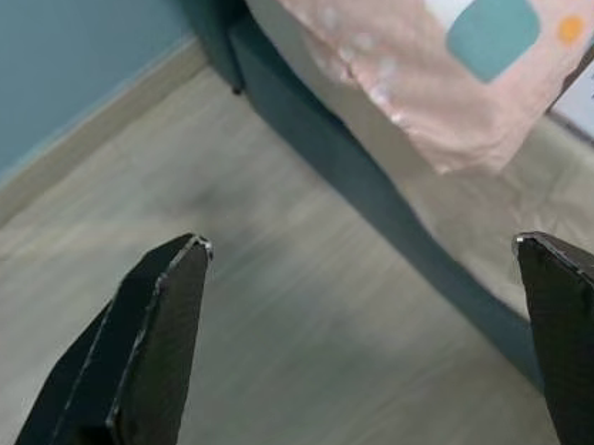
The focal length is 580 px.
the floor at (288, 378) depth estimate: 0.783 m.
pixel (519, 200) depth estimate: 0.412 m.
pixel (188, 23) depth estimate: 0.840 m.
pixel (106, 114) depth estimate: 0.858 m.
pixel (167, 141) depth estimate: 0.891 m.
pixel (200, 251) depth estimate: 0.109 m.
